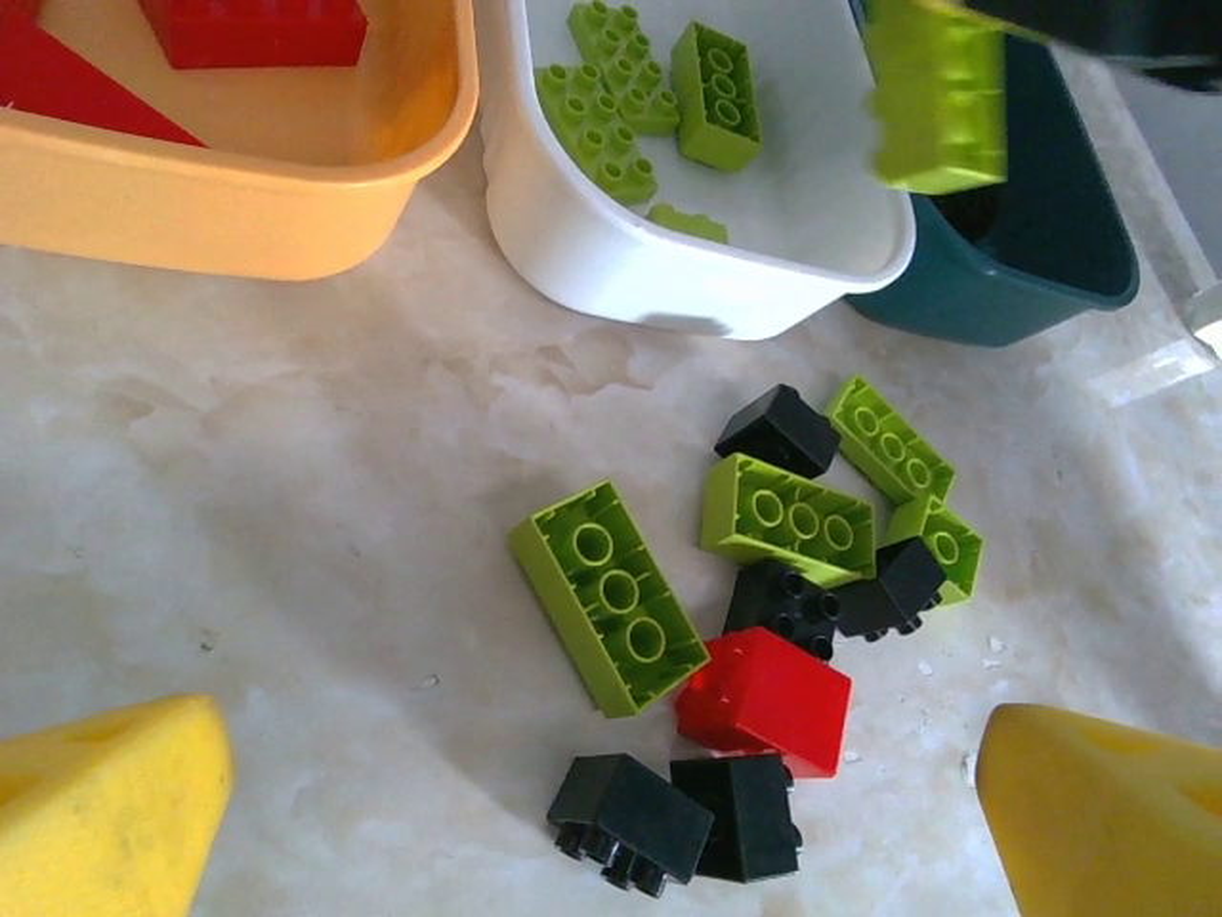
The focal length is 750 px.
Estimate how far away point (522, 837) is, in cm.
20.5
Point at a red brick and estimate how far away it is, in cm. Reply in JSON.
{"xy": [764, 702], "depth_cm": 21.9}
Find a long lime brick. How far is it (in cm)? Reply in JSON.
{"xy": [611, 597], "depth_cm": 22.9}
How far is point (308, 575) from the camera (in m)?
0.205
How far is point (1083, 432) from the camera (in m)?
0.413
